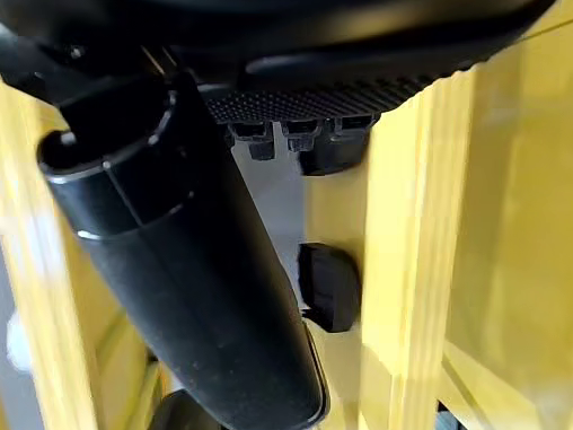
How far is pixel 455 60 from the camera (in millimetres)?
58

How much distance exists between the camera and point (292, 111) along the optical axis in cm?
7.2

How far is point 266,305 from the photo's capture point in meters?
0.062

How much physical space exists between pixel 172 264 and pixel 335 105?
0.045 metres

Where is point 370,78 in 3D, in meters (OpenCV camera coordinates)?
(0.014, -0.023, 0.061)

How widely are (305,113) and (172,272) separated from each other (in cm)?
4.3

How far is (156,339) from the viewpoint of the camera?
0.061 meters

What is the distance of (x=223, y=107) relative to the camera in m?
0.069

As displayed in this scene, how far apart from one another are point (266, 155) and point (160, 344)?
8.4 centimetres

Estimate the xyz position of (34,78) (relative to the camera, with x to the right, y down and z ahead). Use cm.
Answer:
(-3.5, -1.9, 4.7)

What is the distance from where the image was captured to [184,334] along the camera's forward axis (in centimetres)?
5.9

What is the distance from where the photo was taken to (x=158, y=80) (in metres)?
0.050

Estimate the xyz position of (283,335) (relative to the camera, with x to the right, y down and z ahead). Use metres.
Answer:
(-0.001, 0.024, 0.067)

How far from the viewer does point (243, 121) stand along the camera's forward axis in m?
0.077

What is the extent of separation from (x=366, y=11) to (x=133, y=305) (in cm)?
5.7

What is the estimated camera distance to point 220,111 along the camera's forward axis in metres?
0.070

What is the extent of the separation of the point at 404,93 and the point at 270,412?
74 millimetres
